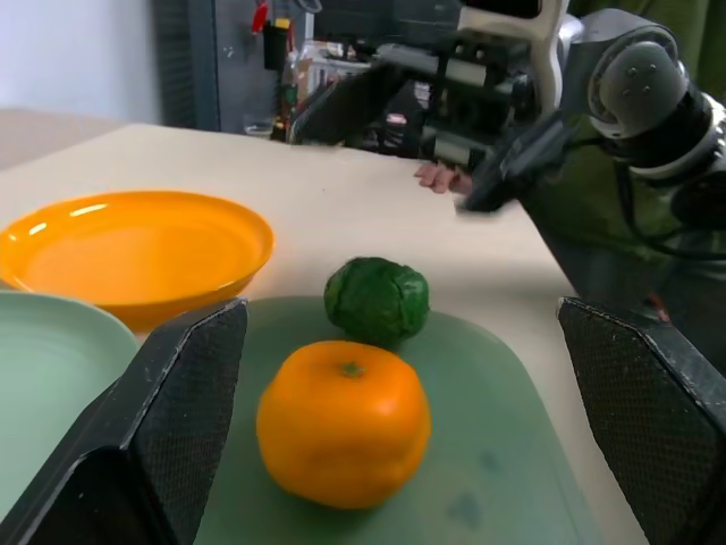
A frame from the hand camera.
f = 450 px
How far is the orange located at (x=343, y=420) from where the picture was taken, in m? 0.162 m.
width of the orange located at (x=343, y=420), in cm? It's about 6.9 cm across.
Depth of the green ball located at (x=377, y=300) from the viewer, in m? Its depth is about 0.255 m.
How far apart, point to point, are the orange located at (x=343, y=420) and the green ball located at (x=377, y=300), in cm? I'd say 10.2 cm.
